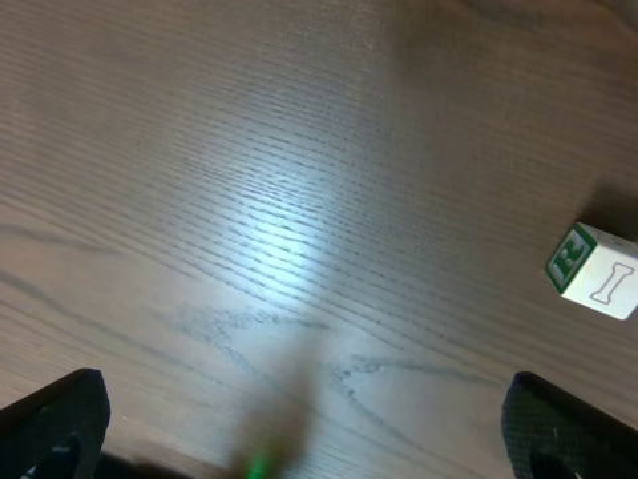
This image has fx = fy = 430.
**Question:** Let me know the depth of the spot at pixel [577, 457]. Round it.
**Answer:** About 7 cm.

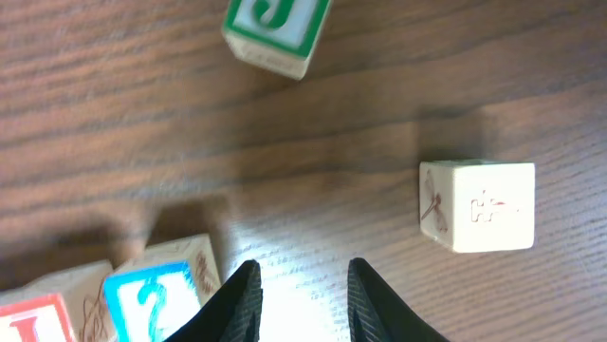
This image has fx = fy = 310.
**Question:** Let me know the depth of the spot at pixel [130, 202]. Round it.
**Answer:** About 13 cm.

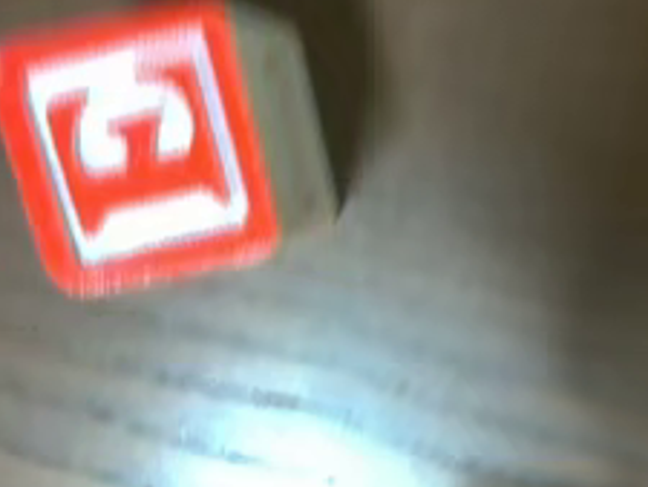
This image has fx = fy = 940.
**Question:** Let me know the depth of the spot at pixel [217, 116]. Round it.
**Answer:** About 12 cm.

